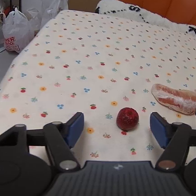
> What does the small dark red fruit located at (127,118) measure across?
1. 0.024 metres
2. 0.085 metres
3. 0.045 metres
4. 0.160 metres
1. 0.024 metres
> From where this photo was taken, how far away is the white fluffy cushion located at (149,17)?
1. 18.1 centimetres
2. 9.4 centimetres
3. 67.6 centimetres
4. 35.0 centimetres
3. 67.6 centimetres
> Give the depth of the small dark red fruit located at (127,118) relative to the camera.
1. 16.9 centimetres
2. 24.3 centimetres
1. 16.9 centimetres
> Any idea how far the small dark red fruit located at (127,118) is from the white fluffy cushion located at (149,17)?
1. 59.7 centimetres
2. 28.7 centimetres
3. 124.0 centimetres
1. 59.7 centimetres
